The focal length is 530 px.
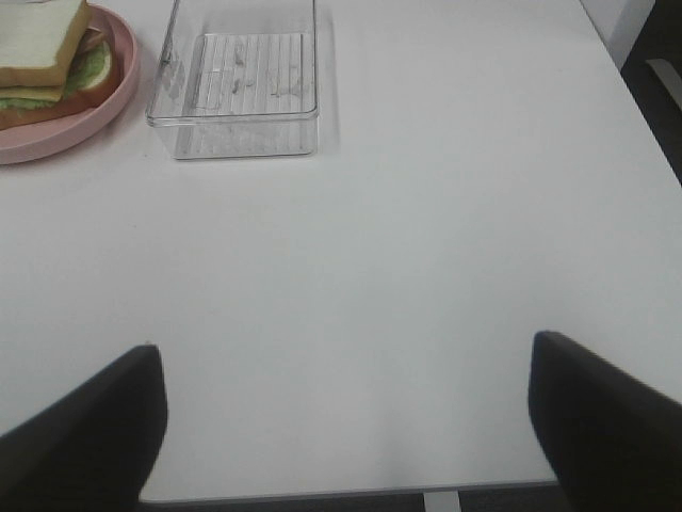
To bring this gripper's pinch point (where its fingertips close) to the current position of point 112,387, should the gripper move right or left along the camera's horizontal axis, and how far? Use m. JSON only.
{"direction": "left", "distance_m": 0.041}

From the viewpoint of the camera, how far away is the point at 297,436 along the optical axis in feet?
1.040

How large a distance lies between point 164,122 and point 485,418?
30.4 centimetres

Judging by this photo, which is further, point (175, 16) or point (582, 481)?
point (175, 16)

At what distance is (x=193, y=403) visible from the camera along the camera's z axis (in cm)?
32.9

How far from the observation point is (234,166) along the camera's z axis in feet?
1.442

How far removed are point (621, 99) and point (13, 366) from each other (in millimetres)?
516

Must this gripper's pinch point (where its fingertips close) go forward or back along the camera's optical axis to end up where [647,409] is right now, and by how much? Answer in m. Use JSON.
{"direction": "back", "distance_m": 0.036}

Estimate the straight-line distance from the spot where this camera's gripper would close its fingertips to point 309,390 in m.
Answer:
0.222

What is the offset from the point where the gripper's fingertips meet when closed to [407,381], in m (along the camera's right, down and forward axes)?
(0.041, 0.059, 0.213)

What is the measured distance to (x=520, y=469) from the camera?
0.304 metres

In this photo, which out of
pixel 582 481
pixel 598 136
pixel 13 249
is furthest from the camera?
pixel 598 136

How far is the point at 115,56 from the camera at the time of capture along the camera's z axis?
0.504 metres

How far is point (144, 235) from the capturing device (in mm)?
402

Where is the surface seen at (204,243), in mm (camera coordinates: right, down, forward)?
(-102, 6, 396)

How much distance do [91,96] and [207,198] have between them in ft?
0.503

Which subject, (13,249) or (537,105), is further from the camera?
(537,105)

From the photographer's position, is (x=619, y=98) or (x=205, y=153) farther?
(x=619, y=98)

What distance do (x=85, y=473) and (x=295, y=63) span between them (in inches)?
18.69

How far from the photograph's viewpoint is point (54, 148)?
435 millimetres

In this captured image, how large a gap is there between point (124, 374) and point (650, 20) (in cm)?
56.3

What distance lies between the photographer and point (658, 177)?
422 millimetres

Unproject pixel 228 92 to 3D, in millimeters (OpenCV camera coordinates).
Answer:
(-104, -133, 494)

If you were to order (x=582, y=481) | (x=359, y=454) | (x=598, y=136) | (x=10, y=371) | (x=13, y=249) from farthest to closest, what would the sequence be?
(x=598, y=136) → (x=13, y=249) → (x=10, y=371) → (x=359, y=454) → (x=582, y=481)

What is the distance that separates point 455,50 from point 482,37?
0.110ft

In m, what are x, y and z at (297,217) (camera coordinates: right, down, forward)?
(-0.033, -0.015, 0.408)

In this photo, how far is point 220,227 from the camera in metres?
0.405
